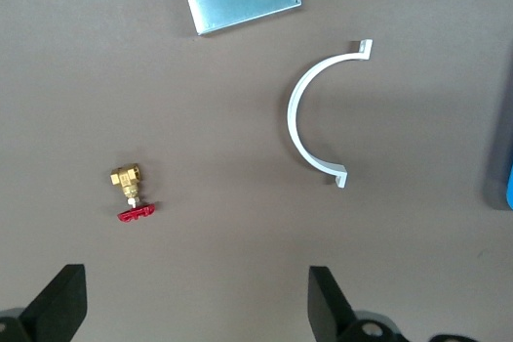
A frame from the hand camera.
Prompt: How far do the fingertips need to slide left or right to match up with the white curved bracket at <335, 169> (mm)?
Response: 169 mm right.

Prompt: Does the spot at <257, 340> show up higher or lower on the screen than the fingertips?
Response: Lower.

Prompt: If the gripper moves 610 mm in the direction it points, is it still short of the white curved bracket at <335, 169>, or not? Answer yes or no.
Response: No.

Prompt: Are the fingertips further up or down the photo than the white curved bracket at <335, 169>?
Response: Down.

